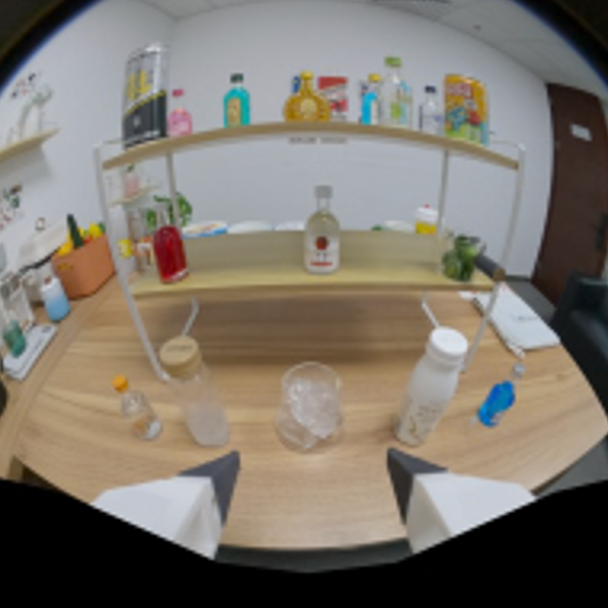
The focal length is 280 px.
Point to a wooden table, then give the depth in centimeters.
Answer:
(334, 497), 24.2 centimeters

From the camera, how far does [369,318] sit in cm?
52.4

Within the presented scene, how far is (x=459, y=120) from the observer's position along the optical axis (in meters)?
0.217

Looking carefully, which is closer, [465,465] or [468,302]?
[465,465]

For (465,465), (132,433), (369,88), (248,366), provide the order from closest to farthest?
(465,465)
(132,433)
(248,366)
(369,88)

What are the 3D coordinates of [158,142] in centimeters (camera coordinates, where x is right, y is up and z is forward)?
(-14.3, 16.2, 21.2)

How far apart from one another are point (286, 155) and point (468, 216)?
5.243 ft

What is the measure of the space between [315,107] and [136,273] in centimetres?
69.7

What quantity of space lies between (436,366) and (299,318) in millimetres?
322

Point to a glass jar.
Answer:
[193, 392]

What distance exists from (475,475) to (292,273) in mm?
335

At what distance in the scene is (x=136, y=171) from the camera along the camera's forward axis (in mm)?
1187

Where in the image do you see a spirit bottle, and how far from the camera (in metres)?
[321,232], 0.290 metres

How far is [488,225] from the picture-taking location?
208.2 centimetres

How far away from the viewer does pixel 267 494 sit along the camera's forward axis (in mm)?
246

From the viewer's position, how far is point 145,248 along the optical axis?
691mm

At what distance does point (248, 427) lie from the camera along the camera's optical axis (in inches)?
12.74

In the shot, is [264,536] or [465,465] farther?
[465,465]

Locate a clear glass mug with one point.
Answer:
(312, 404)

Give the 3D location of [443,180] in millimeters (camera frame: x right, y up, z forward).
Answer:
(242, 221, 414)

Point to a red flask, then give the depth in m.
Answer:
[171,251], 0.296 m

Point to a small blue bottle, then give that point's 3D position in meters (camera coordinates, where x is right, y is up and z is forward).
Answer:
(497, 401), at (0.254, -0.124, 0.284)

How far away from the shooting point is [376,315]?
0.530 m
